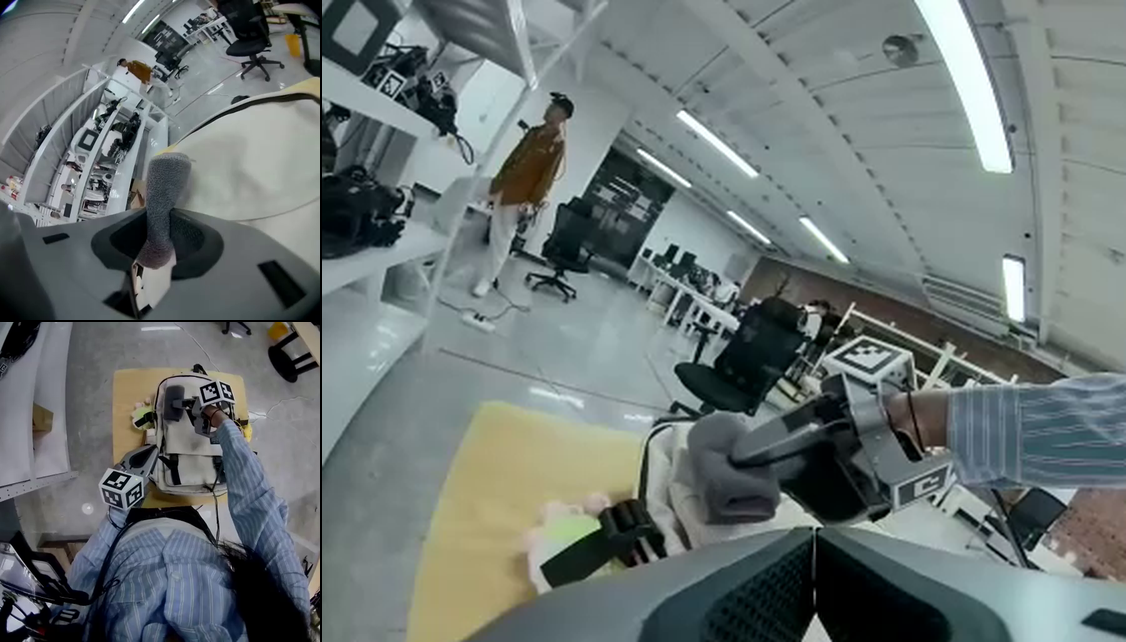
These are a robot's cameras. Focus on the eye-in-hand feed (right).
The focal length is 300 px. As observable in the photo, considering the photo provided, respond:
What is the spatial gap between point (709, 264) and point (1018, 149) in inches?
177.04

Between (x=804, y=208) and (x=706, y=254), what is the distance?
180.5cm

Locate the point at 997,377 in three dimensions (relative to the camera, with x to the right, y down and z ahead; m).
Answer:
(3.549, 0.608, 2.920)

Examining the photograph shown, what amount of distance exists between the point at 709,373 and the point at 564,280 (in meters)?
2.894

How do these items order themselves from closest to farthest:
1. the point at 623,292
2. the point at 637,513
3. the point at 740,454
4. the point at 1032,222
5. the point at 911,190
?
the point at 637,513 < the point at 740,454 < the point at 1032,222 < the point at 911,190 < the point at 623,292

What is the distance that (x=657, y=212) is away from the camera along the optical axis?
5507 millimetres

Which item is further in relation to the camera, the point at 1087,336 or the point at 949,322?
the point at 949,322

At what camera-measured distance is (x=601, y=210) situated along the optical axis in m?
5.421

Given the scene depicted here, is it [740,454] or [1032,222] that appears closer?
[740,454]

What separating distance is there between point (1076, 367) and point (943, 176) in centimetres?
312.3

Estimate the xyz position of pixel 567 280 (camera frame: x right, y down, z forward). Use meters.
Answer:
(-2.213, -0.606, 4.362)

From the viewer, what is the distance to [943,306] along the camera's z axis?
3.866 metres

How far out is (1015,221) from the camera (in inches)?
76.57

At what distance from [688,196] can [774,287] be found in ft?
7.347

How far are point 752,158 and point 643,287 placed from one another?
2.686 metres

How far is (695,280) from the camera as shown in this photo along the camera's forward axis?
198.91 inches

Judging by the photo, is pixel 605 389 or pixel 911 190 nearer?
pixel 605 389

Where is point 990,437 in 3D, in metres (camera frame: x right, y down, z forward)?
(0.214, 0.090, 0.174)

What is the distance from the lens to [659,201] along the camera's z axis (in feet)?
18.184

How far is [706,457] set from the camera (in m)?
0.257

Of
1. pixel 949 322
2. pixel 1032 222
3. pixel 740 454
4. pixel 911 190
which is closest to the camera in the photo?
pixel 740 454

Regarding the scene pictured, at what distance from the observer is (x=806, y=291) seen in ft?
18.133

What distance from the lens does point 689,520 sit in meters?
0.218
